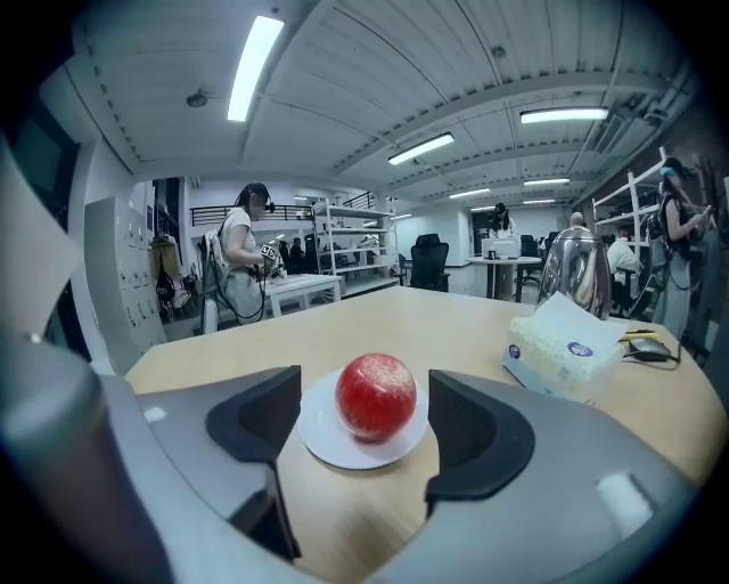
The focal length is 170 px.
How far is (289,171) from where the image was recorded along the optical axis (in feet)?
9.264

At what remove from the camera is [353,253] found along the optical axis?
4.363 metres

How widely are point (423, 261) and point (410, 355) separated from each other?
6.620ft

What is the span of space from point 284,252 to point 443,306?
4.458 meters

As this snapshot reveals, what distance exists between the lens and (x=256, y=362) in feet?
0.962

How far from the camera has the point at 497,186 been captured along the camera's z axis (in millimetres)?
3846

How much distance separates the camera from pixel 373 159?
3.049 meters

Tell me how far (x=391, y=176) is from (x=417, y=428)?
16.105 ft

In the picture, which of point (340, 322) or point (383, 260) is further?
point (383, 260)

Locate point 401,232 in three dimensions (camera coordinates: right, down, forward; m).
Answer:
(1.242, -1.869, 5.526)

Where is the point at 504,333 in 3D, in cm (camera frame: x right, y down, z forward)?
(28.7, 9.3, 29.2)

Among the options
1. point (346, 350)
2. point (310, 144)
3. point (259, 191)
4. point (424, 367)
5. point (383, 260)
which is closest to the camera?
point (424, 367)

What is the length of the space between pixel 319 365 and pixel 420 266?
82.24 inches

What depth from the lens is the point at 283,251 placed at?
4179 millimetres

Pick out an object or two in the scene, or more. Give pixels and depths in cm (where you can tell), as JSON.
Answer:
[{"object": "glossy round red apple", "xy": [375, 395]}, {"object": "white tissue box", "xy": [564, 349]}, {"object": "small round white plate", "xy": [321, 444], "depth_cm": 13.0}, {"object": "pale wooden bench", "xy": [341, 324], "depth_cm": 45.0}, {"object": "shiny metal kettle", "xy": [574, 268]}]

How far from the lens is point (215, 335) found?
0.402 meters

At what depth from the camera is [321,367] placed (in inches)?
10.76

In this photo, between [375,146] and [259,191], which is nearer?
[259,191]
